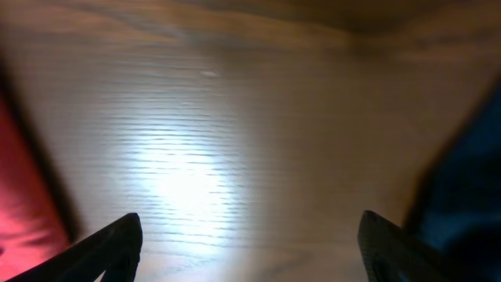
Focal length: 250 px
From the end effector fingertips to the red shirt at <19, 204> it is 18.0 cm.
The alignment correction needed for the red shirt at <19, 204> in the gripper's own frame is 16.0 cm left and 4.3 cm down.
